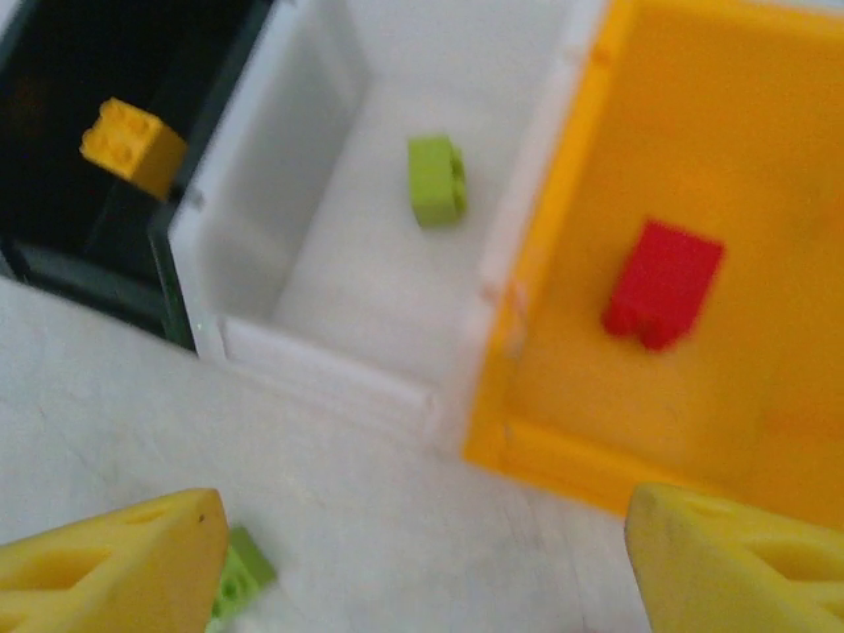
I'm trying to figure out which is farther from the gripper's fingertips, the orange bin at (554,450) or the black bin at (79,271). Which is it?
the black bin

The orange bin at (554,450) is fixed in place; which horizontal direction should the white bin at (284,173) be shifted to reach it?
right

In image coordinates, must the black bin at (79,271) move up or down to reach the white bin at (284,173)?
up

